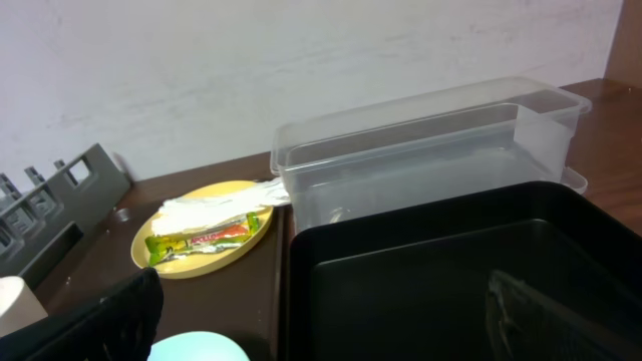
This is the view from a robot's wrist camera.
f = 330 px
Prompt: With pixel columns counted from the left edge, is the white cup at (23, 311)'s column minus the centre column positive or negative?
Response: Negative.

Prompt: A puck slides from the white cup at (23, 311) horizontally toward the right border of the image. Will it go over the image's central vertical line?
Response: Yes.

